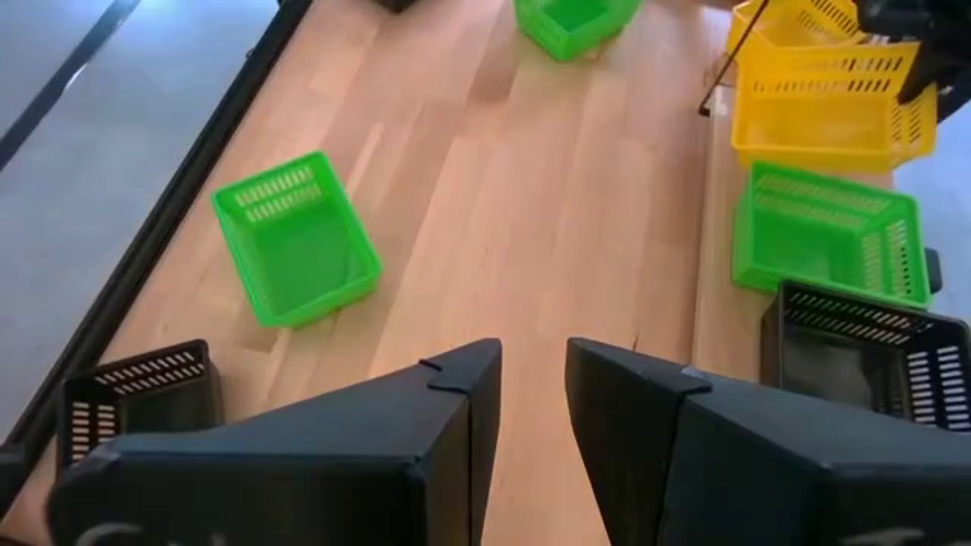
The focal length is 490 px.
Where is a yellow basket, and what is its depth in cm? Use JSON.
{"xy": [821, 120], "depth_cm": 49.6}
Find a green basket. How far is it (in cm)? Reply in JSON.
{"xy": [305, 257], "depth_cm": 49.1}
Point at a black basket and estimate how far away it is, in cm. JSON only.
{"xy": [149, 393], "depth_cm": 42.6}
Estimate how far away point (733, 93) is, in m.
0.555
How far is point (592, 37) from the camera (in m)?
0.613
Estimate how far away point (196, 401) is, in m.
0.428
